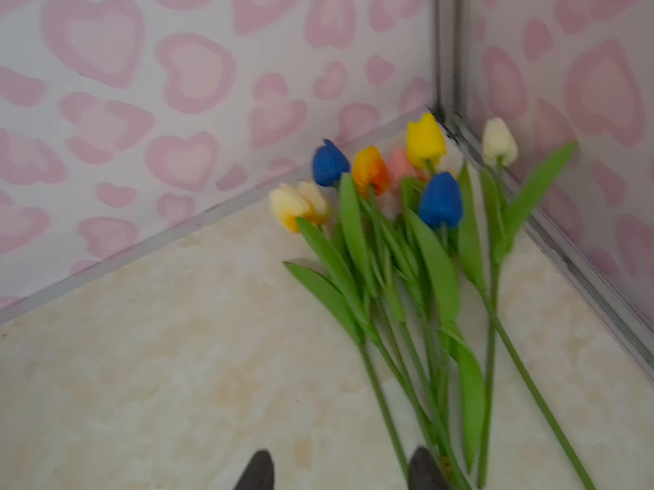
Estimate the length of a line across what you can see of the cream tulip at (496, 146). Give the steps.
True size ≈ 4.5 cm
Opposite edges: (485, 123), (507, 167)
Size in the image = √((507 - 485)² + (167 - 123)²) = 49 px
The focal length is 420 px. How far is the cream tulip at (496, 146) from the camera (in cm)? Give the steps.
Depth = focal length · true size / size in the image = 420 · 4.5 / 49 = 38.6 cm
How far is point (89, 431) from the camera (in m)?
0.36
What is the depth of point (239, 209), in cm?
47.0
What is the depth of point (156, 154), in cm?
41.7
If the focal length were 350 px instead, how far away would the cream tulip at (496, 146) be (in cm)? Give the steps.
Depth = focal length · true size / size in the image = 350 · 4.5 / 49 = 32.1 cm
